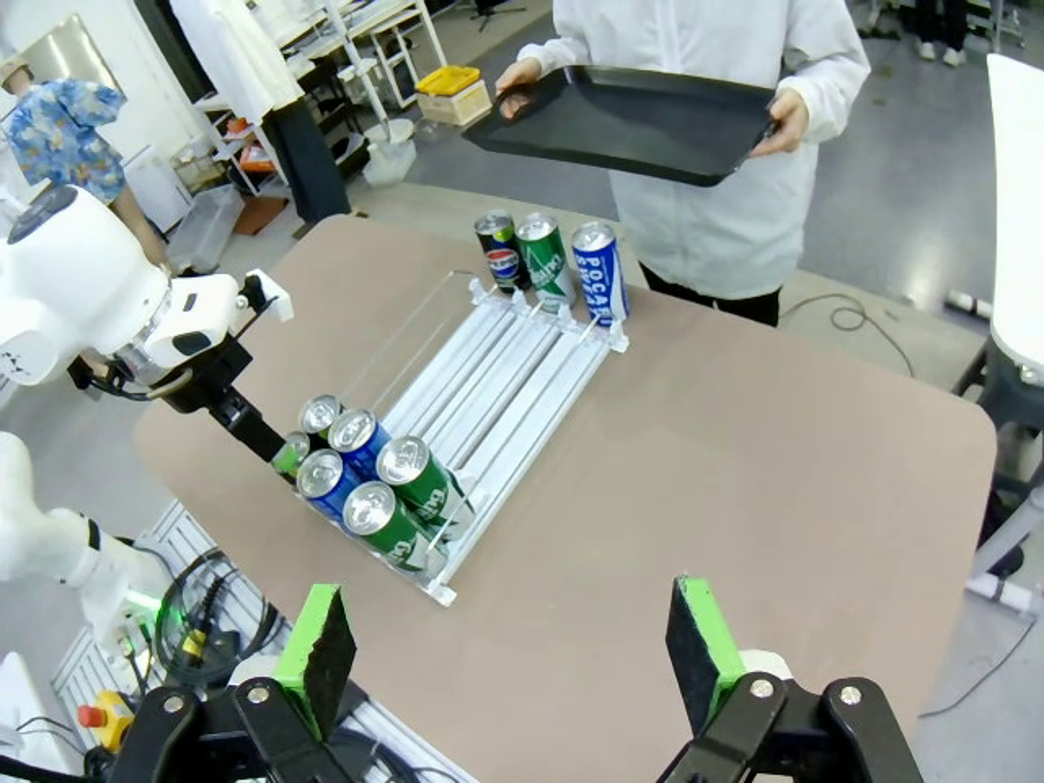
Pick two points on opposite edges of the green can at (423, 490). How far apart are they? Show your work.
Real span ≈ 5.0 cm
Edges: (408, 505), (446, 469)
Apparent span = √((446 - 408)² + (505 - 469)²) = 52 px
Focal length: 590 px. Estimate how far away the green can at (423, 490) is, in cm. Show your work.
Distance = focal length · real span / apparent span = 590 · 5.0 / 52 = 56.7 cm
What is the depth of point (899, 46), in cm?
272.2
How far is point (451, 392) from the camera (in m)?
0.740
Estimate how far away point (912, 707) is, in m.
0.398
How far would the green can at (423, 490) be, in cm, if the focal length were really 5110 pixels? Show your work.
Distance = focal length · real span / apparent span = 5110 · 5.0 / 52 = 491.3 cm
